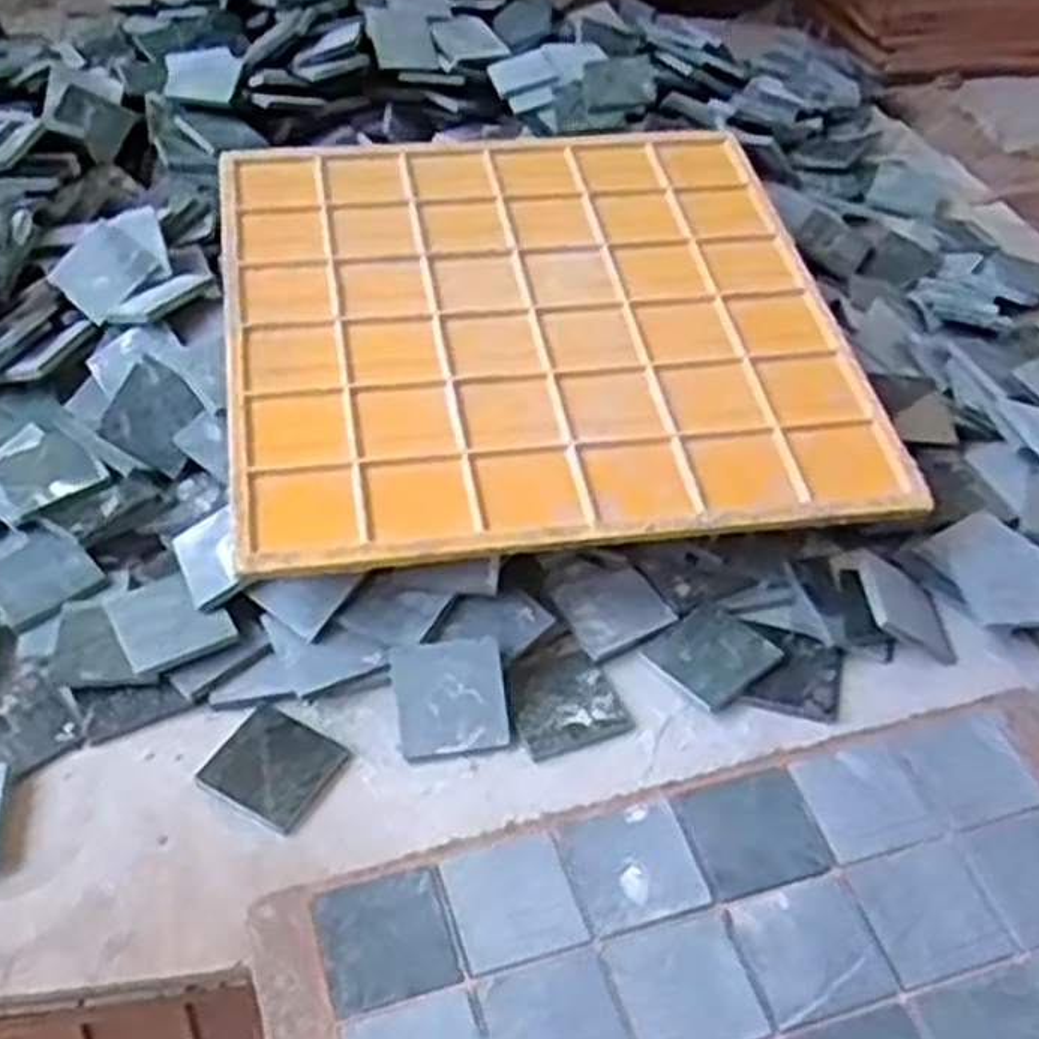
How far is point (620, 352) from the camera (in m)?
0.608
